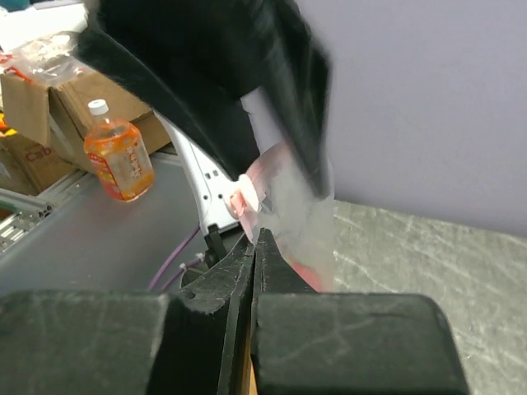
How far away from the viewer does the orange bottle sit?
60.7 cm
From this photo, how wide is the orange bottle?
10.7 cm
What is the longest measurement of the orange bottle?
20.6 cm
